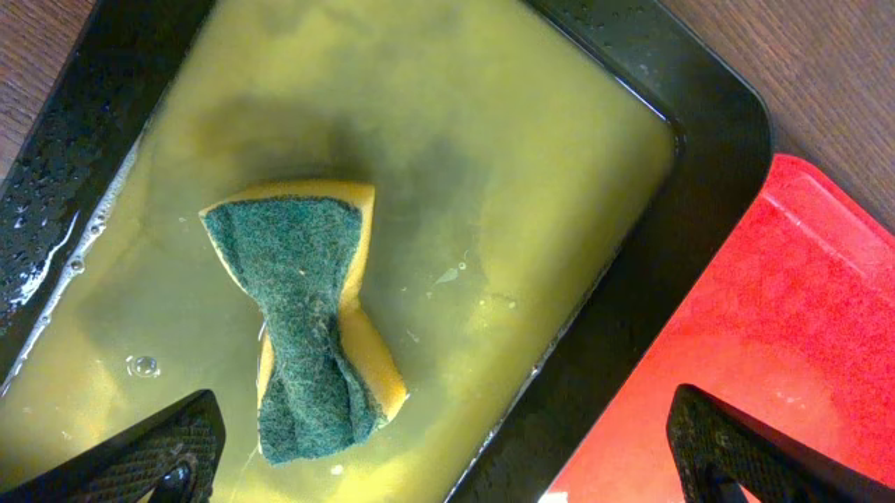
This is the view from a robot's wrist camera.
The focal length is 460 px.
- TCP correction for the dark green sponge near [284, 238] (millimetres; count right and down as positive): [-50, -15]
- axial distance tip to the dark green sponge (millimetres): 56
